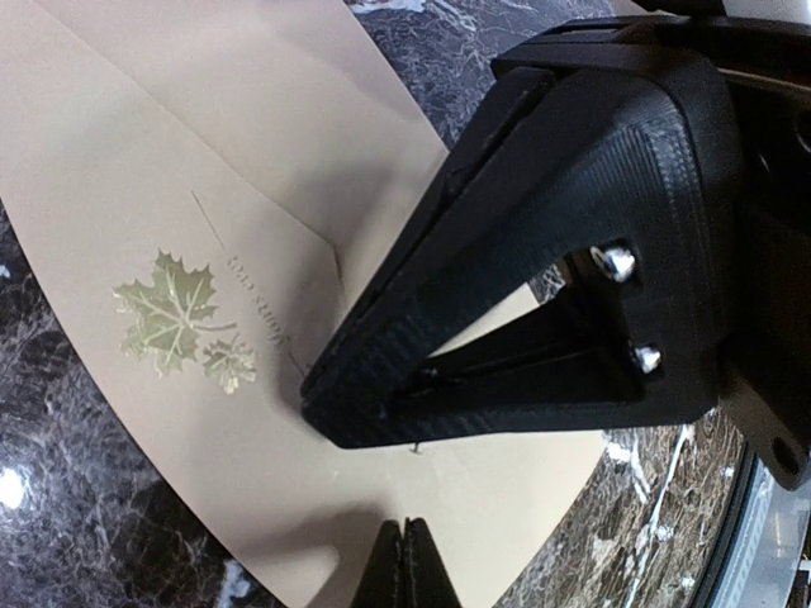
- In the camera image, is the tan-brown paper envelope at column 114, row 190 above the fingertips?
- yes
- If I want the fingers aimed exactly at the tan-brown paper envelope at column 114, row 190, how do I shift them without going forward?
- left by 62 mm / up by 78 mm
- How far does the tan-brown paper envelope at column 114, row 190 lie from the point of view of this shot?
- 78 mm
